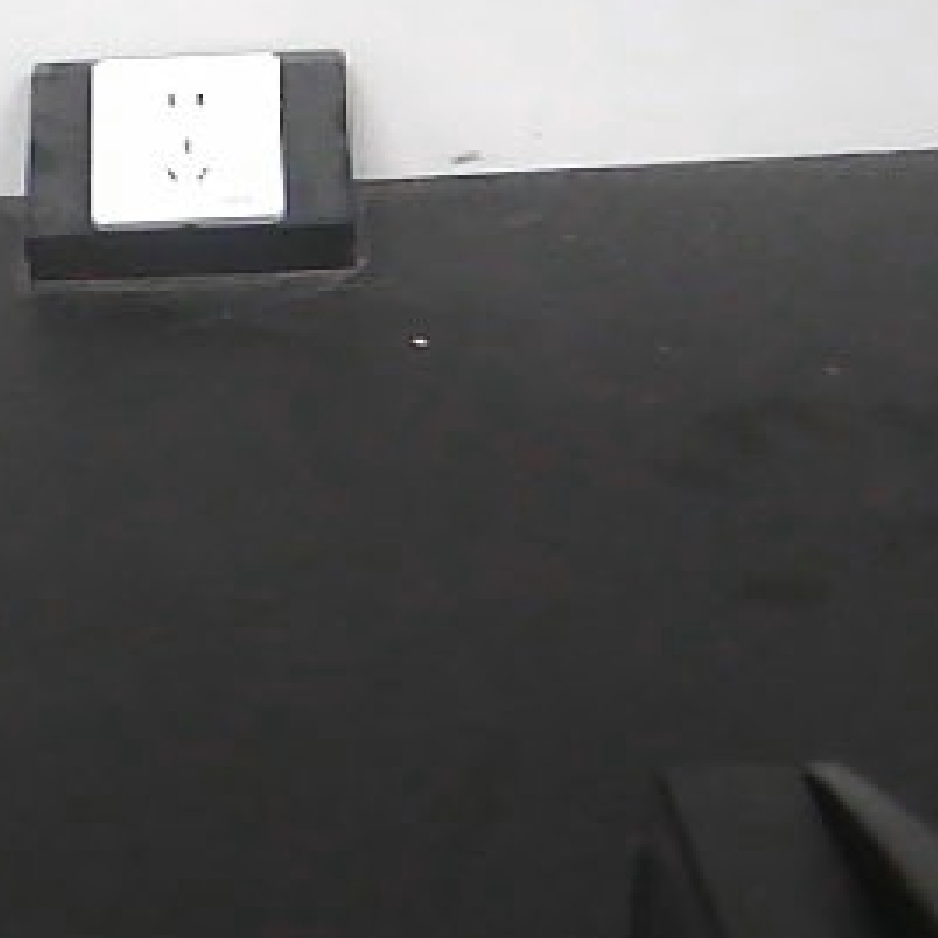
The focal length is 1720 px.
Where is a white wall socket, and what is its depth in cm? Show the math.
Pixel: (187, 127)
Opposite edges: (93, 145), (281, 137)
Size in pixels = √((281 - 93)² + (145 - 137)²) = 188 px
Real size ≈ 8.4 cm
Distance from the camera = focal length × real size / size in pixels = 1720 × 8.4 / 188 = 76.9 cm
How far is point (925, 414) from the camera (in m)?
0.65
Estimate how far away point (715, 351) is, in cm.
69.3
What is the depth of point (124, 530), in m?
0.62
